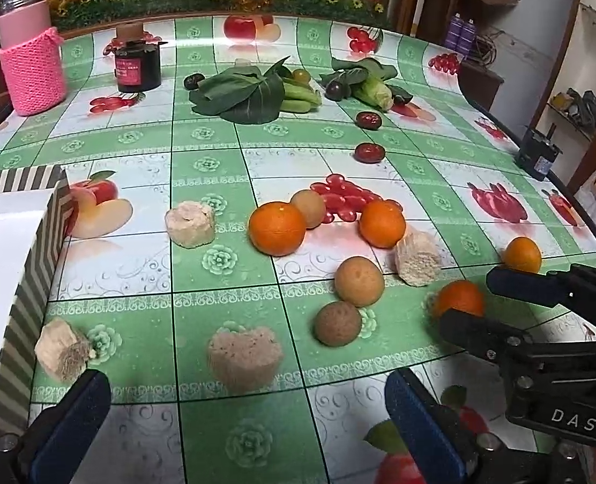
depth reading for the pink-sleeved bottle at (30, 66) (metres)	0.245
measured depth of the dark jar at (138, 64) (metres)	0.313
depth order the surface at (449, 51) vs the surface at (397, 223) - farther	surface at (449, 51)
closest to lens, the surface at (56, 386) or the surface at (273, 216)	surface at (56, 386)
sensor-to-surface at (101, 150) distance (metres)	0.243
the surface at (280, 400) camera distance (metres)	0.134
